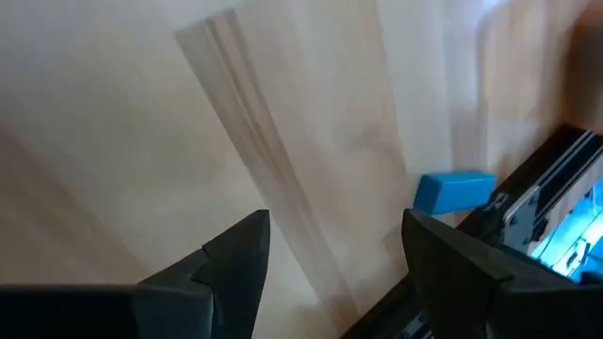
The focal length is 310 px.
teleop check: sideways distance from claw to the blue block at <457, 191>? Reply in plain English.

92 mm right, more or less.

To get my fingers lined up with the black frame rail at <568, 153>, which way and how far do I move sideways? Reply in plain English.

My estimate is 236 mm right.

Is the blue block at <457, 191> still farther away than 130 mm along the line the tool tip is pointing? Reply YES or NO.

NO

